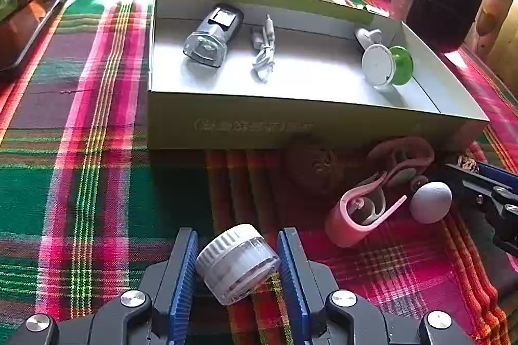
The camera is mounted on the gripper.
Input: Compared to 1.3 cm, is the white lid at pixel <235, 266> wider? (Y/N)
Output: Y
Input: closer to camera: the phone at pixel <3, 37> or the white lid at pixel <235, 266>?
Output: The white lid is closer to the camera.
